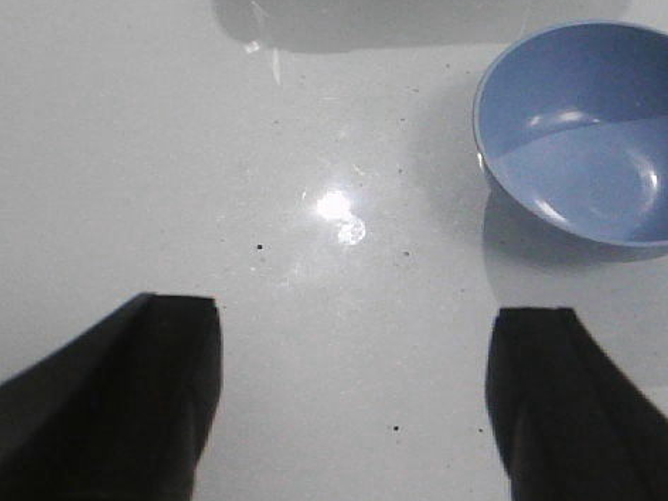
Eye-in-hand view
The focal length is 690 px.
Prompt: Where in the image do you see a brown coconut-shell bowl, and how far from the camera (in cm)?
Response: I don't see a brown coconut-shell bowl.

Prompt: How far does the spot at x=174, y=187 sit from the blue bowl seen at x=620, y=133? Report lengths in cm. No need to be exact.
Response: My estimate is 25 centimetres.

Prompt: how far the spot at x=388, y=92 from the spot at x=157, y=285
Report lengths in cm. No need to be exact.
Response: Around 17 centimetres, point to point.

Prompt: Which one is closer up, the spot at x=387, y=282 or the spot at x=146, y=341?
Response: The spot at x=146, y=341 is in front.

